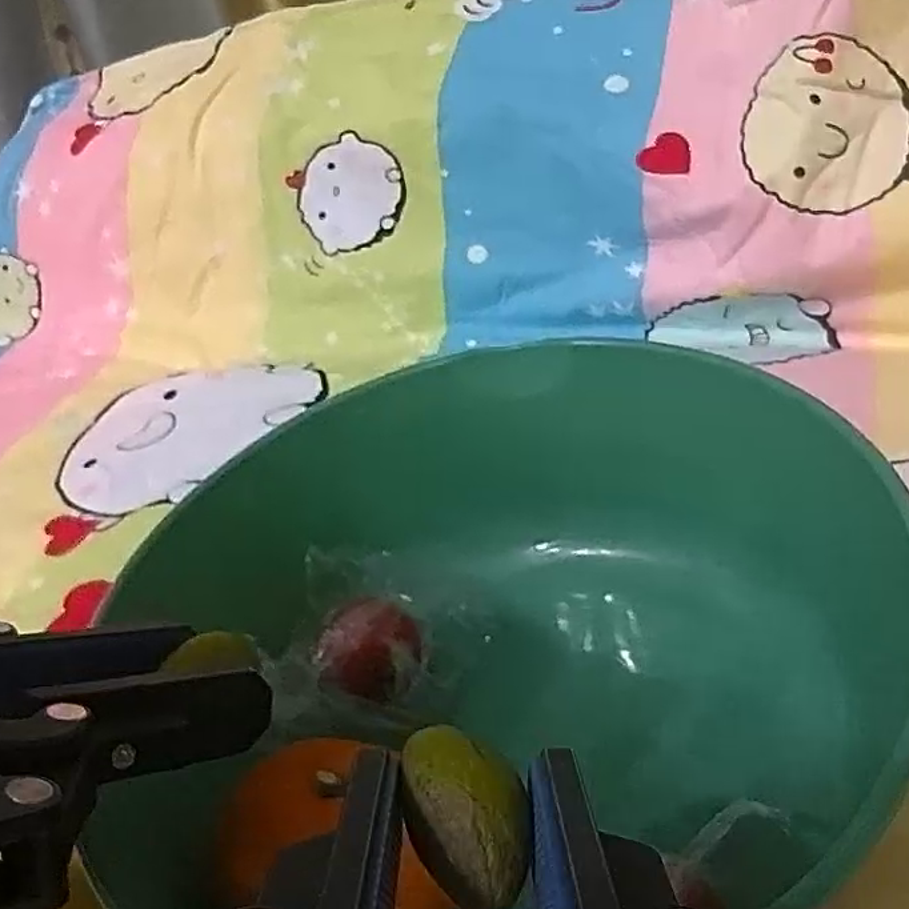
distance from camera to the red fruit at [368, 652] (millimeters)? 247 mm
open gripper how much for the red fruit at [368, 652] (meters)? 0.033 m
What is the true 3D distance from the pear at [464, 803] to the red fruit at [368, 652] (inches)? 5.4 in
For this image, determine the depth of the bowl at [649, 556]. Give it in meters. 0.262 m
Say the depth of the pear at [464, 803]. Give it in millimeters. 113 mm
